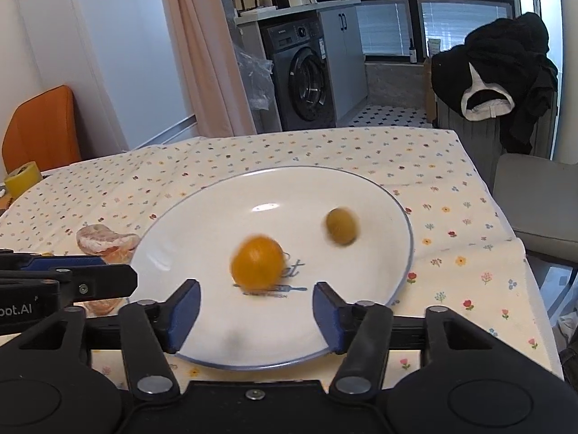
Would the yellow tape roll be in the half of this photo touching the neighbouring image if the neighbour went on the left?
Yes.
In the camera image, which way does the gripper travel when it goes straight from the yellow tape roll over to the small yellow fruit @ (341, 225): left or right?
Right.
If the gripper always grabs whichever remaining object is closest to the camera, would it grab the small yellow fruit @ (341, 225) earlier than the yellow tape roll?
Yes.
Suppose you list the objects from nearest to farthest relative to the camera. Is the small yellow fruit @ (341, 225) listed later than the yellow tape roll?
No.
